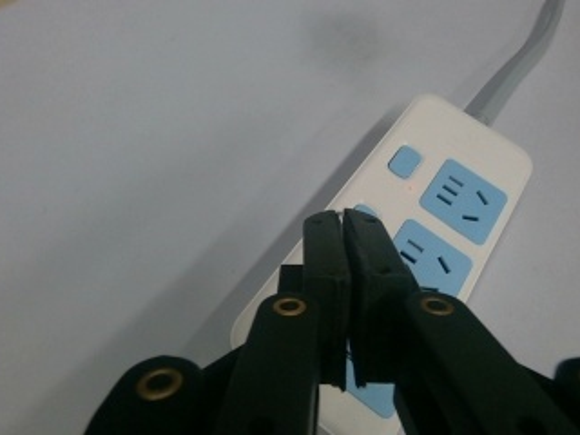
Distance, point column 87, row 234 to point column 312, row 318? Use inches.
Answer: 6.1in.
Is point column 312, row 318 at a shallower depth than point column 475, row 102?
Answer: Yes.
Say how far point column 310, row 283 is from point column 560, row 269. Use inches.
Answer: 7.4in.
